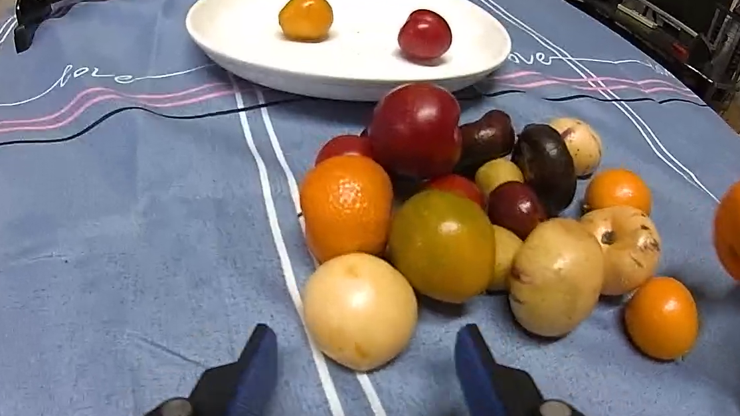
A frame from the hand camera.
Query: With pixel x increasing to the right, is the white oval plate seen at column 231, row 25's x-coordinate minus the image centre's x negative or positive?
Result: negative
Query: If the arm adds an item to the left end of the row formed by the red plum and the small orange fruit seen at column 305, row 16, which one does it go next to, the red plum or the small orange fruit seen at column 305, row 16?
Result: the small orange fruit
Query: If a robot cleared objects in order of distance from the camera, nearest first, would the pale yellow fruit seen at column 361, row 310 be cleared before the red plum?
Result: yes
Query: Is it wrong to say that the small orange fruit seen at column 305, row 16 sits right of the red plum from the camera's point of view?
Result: yes
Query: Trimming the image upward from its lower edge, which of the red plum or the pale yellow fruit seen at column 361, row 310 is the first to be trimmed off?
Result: the pale yellow fruit
